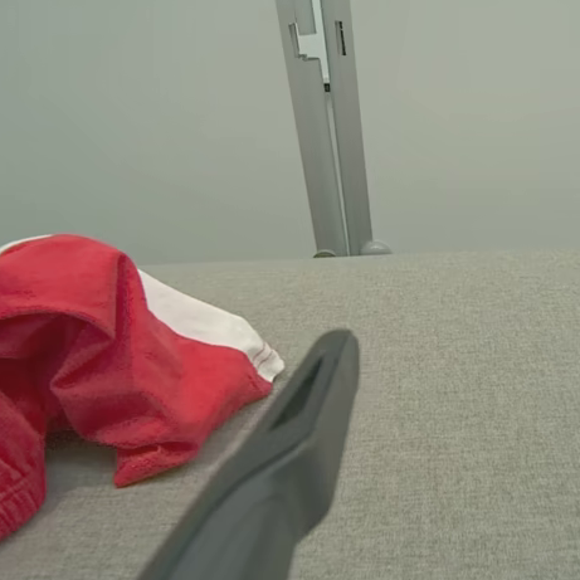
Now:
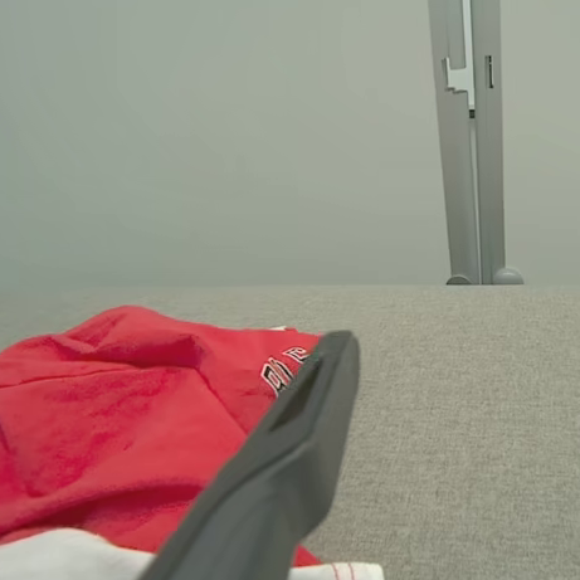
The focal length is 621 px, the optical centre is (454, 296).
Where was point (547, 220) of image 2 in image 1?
[410, 191]
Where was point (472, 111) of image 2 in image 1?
[327, 84]
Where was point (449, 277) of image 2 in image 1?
[316, 250]
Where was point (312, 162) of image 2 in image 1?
[157, 136]
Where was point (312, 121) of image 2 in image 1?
[154, 91]
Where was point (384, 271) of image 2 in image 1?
[244, 249]
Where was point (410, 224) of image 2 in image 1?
[269, 199]
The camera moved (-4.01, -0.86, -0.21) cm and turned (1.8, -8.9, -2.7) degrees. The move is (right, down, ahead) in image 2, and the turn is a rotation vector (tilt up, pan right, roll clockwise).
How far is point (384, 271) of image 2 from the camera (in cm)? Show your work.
Match in image 1: (244, 249)
Lens distortion: small
Corrected for the turn = (244, 249) rotated by (-1.8, 8.9, 2.7) degrees = (349, 263)
Shift in x = 349 − 384 = -35 px
Pixels from centre = 349 − 454 = -105 px
Depth = (focal length × move right − pixels from centre × move ahead) / shift = (621 × (-4.01) − (-105) × (-0.21)) / (-35) = (-2490.21 − 22.05) / (-35) = -2512.26 / (-35) = 71.8 cm
